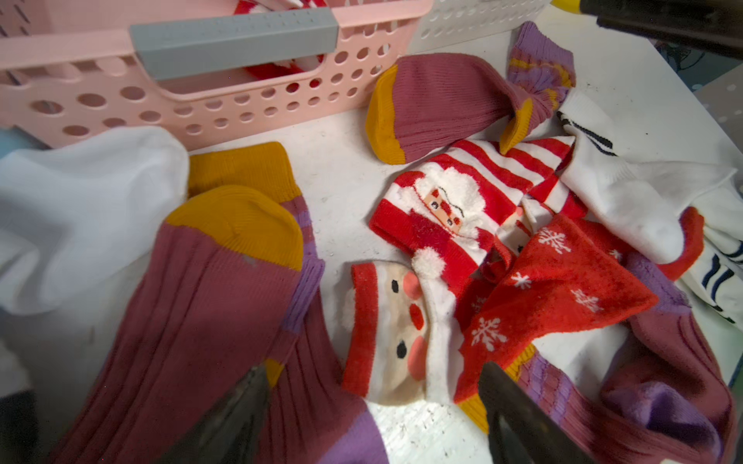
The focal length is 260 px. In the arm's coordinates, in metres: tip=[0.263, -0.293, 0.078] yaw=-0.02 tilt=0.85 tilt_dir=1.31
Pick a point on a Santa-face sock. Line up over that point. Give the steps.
Santa-face sock: at (398, 333)
Where the gripper would land: (344, 358)
Offset right in the picture ≈ 0.030 m
Offset up in the picture ≈ 0.012 m
Picture right, in the arm's axes = (cos(yaw), sin(yaw)) = (cos(-0.02), sin(-0.02)) = (1.000, -0.020)
Picture up, in the arm's axes = (-sin(yaw), cos(yaw)) = (0.020, 1.000)
Move = offset right · picture right + offset up · picture up = 0.030 · (1.000, -0.020) + 0.012 · (0.020, 1.000) = (0.030, 0.011) m
Target = tip + move = (0.263, -0.293) + (0.030, 0.011) = (0.293, -0.282) m
Distance to move = √(0.030² + 0.011²) = 0.032 m
Lined up before moving (within 0.02 m)? 0.032 ≥ 0.02, so no
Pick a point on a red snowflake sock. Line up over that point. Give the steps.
Red snowflake sock: at (554, 289)
Where the gripper would land: (344, 358)
Offset right in the picture ≈ 0.122 m
Offset up in the picture ≈ 0.034 m
Picture right, in the arm's axes = (cos(yaw), sin(yaw)) = (cos(-0.02), sin(-0.02)) = (1.000, -0.020)
Picture up, in the arm's axes = (-sin(yaw), cos(yaw)) = (0.020, 1.000)
Move = offset right · picture right + offset up · picture up = 0.122 · (1.000, -0.020) + 0.034 · (0.020, 1.000) = (0.123, 0.032) m
Target = tip + move = (0.263, -0.293) + (0.123, 0.032) = (0.386, -0.261) m
Distance to move = √(0.123² + 0.032²) = 0.127 m
Lined up before moving (within 0.02 m)? 0.127 ≥ 0.02, so no
